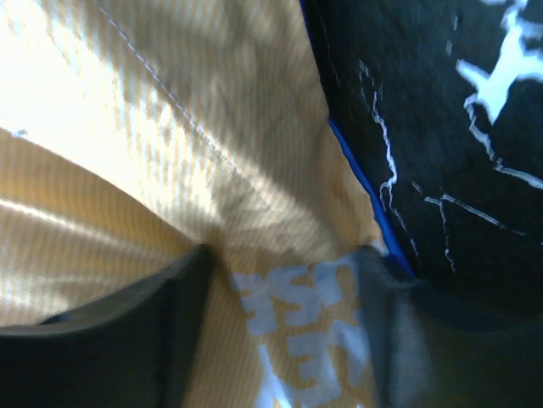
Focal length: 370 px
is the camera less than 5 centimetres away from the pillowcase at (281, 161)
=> No
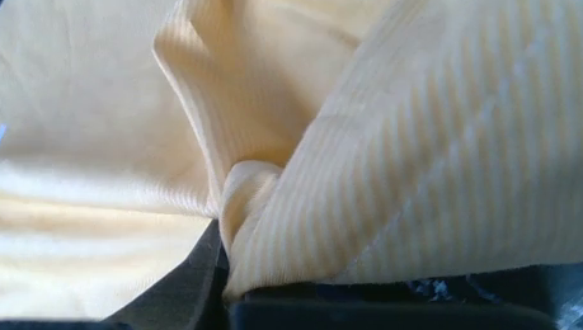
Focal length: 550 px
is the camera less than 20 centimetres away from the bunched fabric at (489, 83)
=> Yes
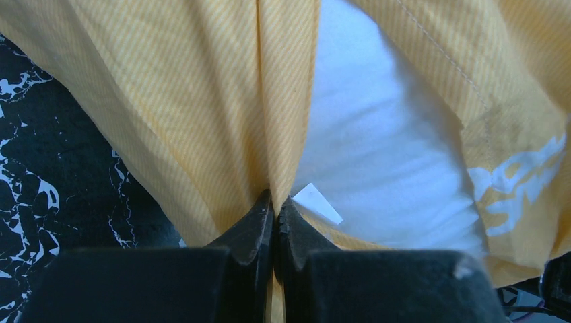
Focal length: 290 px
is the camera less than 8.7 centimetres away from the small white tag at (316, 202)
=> No
